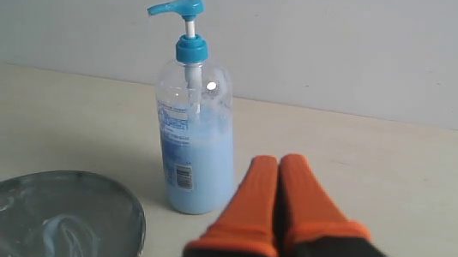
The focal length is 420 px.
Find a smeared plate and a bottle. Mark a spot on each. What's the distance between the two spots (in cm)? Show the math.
Smeared plate: pixel (73, 224), depth ≈ 50.2 cm
Bottle: pixel (193, 86), depth ≈ 46.7 cm
Difference in the image plane ≈ 21.9 cm
Depth difference = 50.2 - 46.7 = 3.5 cm
Distance = √(difference in the image plane² + depth difference²) = √(21.9² + 3.5²) = 22.2 cm
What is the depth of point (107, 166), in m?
0.61
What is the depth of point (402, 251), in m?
0.48
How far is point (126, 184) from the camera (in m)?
0.57
